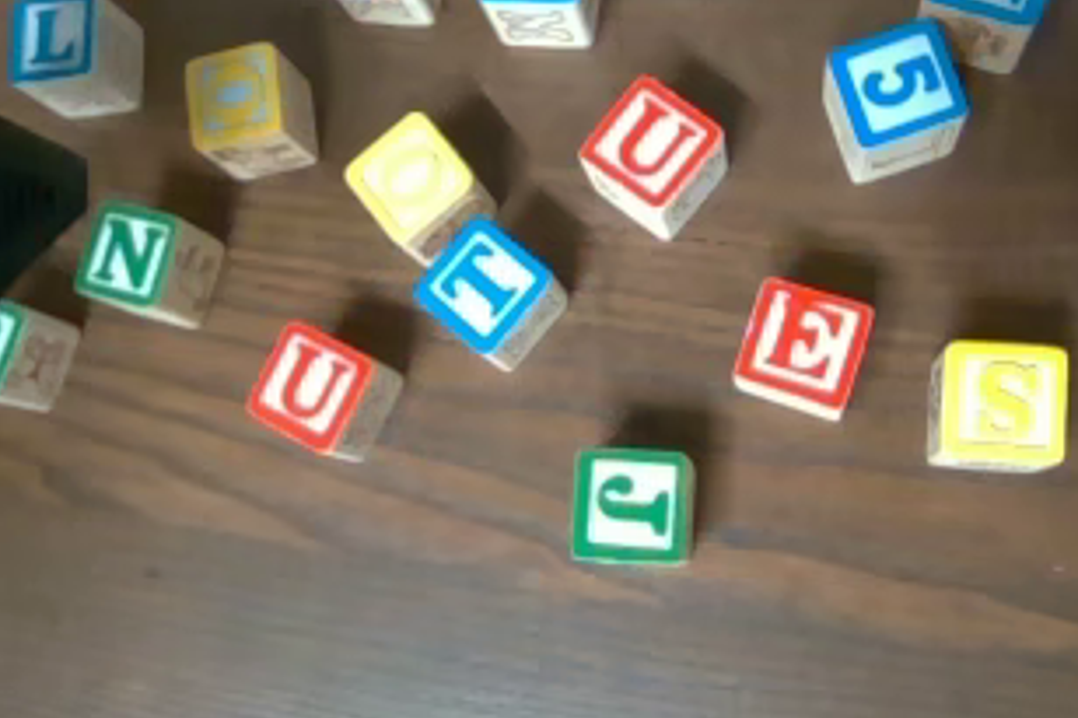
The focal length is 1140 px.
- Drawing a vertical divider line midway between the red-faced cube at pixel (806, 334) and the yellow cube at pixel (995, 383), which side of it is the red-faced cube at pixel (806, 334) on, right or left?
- Left
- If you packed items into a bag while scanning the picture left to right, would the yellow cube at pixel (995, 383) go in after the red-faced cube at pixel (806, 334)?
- Yes
